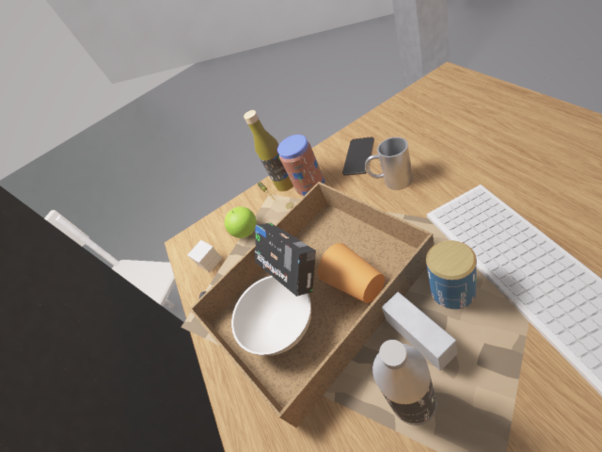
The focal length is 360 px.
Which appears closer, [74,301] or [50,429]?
[50,429]

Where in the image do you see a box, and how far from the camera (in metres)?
[285,258], 0.646 metres

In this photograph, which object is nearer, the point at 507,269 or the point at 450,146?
the point at 507,269

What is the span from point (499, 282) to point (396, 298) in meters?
0.179

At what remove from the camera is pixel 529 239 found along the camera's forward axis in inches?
25.18

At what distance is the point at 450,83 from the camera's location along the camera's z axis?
3.362 feet

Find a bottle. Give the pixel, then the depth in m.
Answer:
(268,153), 0.878 m

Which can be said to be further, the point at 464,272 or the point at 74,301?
the point at 74,301

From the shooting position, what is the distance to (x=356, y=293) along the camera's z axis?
0.641 metres

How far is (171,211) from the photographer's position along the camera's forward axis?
2.698 metres

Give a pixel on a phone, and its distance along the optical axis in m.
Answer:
(357, 155), 0.952 m

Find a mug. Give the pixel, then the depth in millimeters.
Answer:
(393, 165), 781 millimeters

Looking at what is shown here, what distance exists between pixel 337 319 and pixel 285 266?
0.479ft

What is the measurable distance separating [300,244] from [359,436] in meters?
0.320

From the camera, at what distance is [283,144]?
2.828 feet

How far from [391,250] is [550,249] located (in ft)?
0.891

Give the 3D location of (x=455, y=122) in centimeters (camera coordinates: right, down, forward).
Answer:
(39.6, -26.4, 91.4)

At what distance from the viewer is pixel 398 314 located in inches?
23.19

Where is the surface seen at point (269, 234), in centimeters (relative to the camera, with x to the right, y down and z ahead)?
(-6.0, 1.5, 68.5)

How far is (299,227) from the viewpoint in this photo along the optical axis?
0.850 metres

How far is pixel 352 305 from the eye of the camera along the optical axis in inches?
27.15
